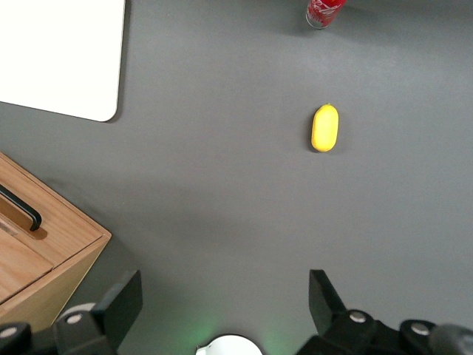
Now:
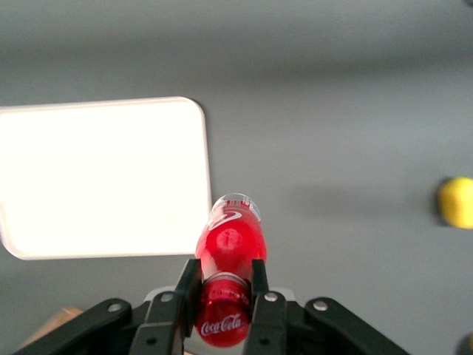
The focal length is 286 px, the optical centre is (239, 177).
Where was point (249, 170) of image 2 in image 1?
[155, 59]
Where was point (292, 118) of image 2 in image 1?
[198, 22]
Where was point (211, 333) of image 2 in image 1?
moved
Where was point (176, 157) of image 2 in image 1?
[98, 32]
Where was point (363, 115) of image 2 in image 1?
[258, 33]
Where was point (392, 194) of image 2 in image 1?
[269, 110]
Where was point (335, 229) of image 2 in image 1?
[217, 130]
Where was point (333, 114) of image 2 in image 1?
[233, 26]
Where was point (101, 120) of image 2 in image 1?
out of view
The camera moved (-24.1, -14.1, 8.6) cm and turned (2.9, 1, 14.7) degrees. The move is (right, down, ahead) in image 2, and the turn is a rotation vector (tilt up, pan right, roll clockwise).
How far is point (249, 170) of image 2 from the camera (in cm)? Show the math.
In image 1: (155, 59)
Lens distortion: small
Without the rotation = (155, 59) rotated by (-2.9, -1, -14.7) degrees = (126, 100)
Parallax in x = 126 - 249 = -123 px
Pixels from centre = 126 - 239 = -113 px
Depth = (focal length · move right - pixels from centre · move ahead) / parallax = (286 · (-24.1) - (-113) · 8.6) / (-123) = (-6892.6 - (-971.8)) / (-123) = -5920.8 / (-123) = 48.1 cm
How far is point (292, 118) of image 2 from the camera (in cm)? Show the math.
In image 1: (198, 22)
Lens distortion: small
Without the rotation = (198, 22) rotated by (-2.9, -1, -14.7) degrees = (159, 55)
Parallax in x = 159 - 292 = -133 px
Pixels from centre = 159 - 239 = -80 px
Depth = (focal length · move right - pixels from centre · move ahead) / parallax = (286 · (-24.1) - (-80) · 8.6) / (-133) = (-6892.6 - (-688)) / (-133) = -6204.6 / (-133) = 46.7 cm
